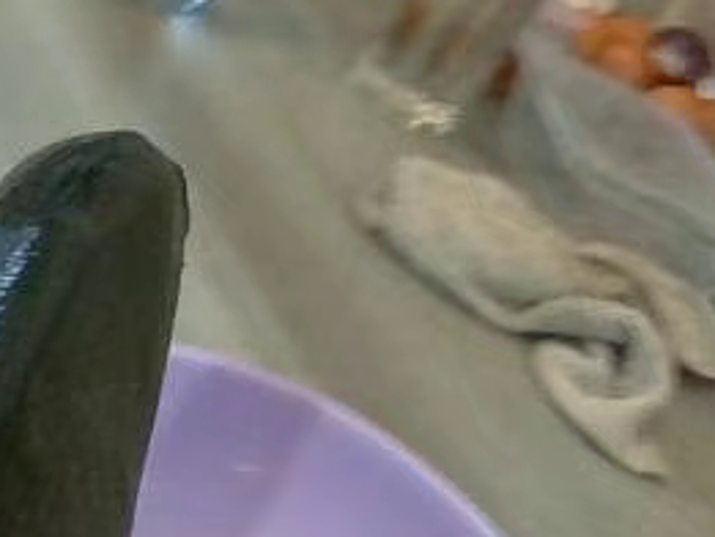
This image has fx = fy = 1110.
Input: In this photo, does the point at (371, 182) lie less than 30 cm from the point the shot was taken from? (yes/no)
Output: no
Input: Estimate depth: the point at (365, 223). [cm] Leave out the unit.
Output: 42
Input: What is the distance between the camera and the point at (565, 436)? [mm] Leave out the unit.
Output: 367
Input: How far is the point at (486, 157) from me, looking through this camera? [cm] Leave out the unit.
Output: 52
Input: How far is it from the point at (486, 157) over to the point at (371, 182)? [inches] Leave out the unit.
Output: 4
